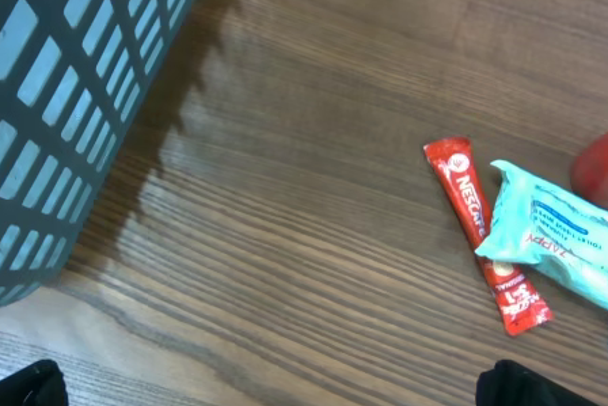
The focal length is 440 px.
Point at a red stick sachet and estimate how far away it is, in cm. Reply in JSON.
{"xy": [524, 307], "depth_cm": 31.7}
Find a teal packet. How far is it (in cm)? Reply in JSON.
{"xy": [554, 232], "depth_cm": 30.3}
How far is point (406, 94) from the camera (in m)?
0.349
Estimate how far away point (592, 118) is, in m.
0.355
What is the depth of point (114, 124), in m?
0.290
